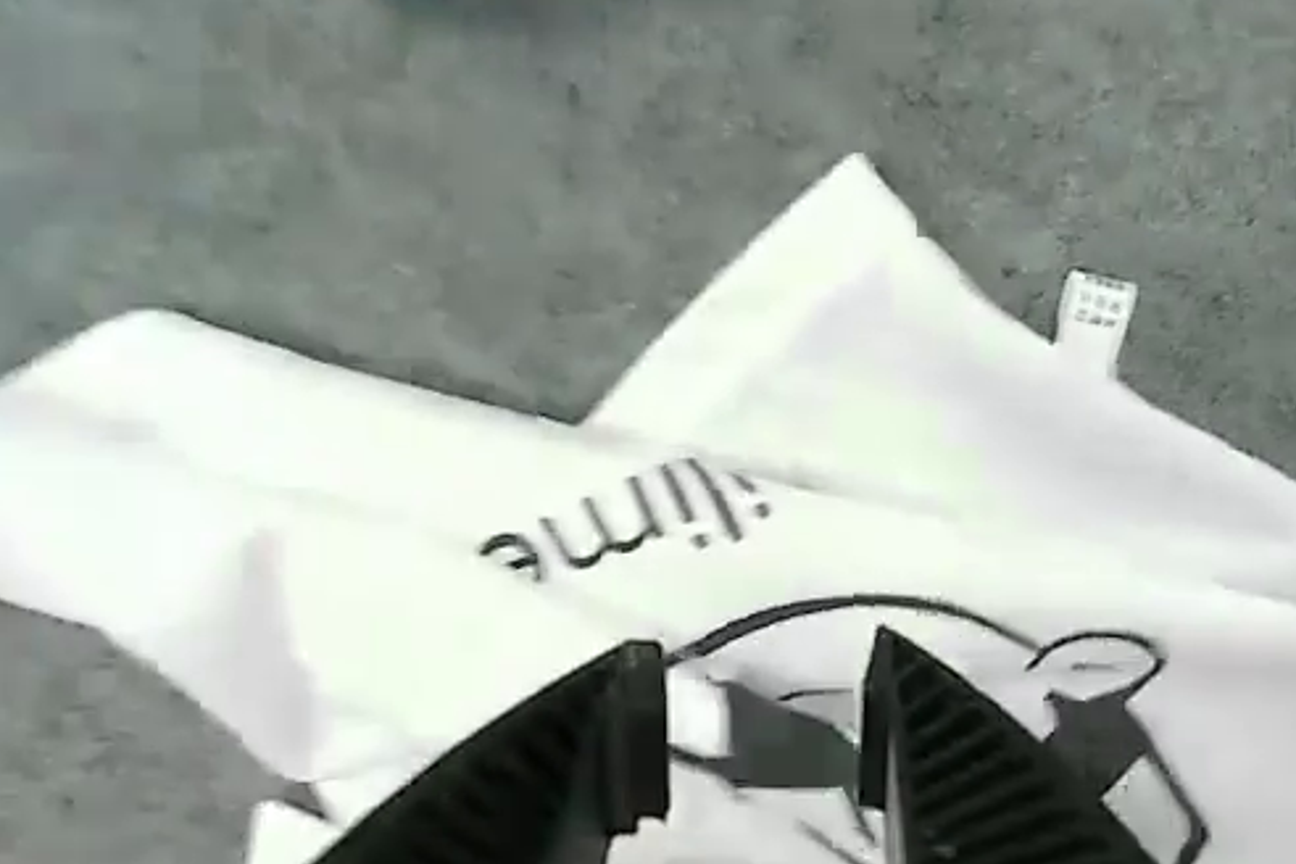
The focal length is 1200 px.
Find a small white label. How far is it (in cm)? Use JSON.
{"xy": [1097, 306], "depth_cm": 22.2}
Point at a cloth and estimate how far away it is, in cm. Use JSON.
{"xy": [359, 562], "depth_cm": 23.2}
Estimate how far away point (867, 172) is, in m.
0.216
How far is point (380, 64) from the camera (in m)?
0.210
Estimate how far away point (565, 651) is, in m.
0.237
